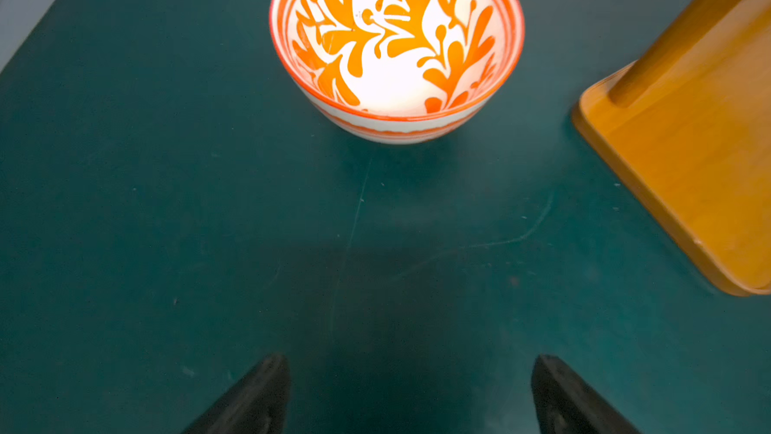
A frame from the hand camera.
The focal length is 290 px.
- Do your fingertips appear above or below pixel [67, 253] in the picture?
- below
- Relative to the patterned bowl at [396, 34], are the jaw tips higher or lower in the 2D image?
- lower
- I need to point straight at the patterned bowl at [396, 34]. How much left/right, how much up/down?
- 0.9 centimetres to the left / 9.6 centimetres up
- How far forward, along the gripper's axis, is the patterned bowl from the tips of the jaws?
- 13.9 centimetres
